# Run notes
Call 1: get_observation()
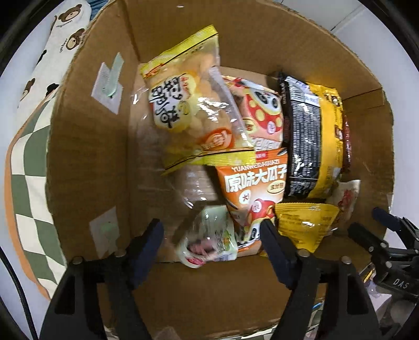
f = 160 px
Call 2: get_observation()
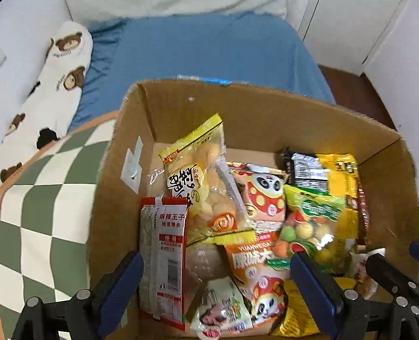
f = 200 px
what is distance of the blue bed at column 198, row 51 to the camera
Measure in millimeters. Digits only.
782
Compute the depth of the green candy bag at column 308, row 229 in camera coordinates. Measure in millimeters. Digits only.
168
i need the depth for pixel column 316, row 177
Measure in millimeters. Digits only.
207
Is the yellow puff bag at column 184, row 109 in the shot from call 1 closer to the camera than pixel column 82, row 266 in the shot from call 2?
Yes
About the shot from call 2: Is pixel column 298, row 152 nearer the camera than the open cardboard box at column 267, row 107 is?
No
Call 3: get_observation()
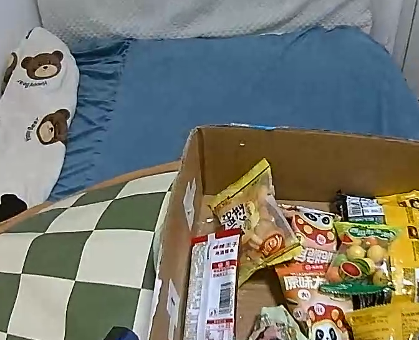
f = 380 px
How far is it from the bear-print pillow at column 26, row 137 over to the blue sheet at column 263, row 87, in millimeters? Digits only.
761
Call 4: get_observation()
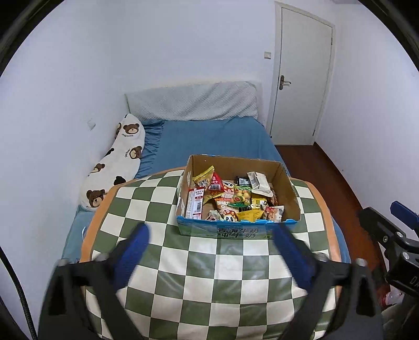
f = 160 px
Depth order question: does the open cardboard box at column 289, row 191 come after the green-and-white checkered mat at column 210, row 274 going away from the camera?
Yes
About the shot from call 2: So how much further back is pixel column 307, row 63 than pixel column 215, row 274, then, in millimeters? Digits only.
653
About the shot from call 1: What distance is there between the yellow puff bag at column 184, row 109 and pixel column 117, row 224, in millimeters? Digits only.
111
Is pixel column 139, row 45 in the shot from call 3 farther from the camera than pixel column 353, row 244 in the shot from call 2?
Yes
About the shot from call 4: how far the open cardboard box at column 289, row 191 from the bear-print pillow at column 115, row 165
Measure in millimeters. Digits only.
1131
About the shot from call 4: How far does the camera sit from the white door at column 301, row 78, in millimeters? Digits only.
1452
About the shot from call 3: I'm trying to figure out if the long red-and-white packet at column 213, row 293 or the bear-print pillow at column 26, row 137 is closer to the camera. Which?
long red-and-white packet
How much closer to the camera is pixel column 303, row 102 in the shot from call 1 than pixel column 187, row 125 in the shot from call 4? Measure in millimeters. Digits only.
1454
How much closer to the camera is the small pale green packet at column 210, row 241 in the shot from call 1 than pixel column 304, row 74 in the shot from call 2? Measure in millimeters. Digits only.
663
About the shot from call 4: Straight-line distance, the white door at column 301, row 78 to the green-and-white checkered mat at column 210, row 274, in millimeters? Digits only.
2130
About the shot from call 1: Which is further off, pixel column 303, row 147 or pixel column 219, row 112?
pixel column 303, row 147
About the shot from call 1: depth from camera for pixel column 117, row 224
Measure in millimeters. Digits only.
122
